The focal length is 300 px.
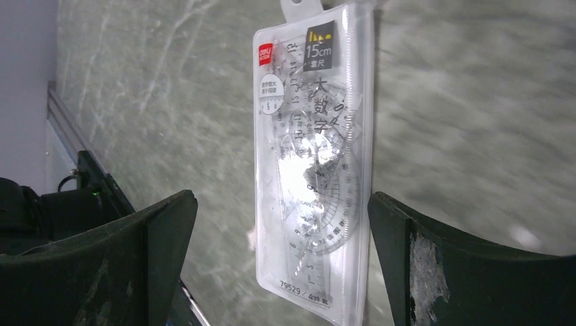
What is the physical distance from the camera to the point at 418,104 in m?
0.135

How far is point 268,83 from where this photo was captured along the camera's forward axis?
0.190 meters

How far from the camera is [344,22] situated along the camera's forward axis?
0.502 feet

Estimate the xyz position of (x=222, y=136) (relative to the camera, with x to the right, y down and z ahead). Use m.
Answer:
(-0.054, -0.019, 0.226)

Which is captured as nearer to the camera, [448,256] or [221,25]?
[448,256]

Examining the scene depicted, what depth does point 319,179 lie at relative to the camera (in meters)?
0.174

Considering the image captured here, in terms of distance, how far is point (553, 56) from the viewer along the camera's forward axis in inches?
4.10

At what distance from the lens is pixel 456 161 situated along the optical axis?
0.127 metres

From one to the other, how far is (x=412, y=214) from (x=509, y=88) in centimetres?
6.3

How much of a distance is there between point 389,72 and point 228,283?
20.3cm

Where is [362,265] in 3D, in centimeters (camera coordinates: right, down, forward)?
(3.8, 5.8, 16.2)

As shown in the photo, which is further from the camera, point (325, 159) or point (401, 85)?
point (325, 159)

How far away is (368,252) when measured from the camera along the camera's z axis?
15.9cm

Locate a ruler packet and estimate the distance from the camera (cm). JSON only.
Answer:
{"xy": [316, 157], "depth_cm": 17.3}

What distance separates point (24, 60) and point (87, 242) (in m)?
0.581

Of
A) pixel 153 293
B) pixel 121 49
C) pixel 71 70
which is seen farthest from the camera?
pixel 71 70

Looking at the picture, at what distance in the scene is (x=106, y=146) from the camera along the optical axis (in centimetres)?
38.4

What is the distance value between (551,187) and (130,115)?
359mm
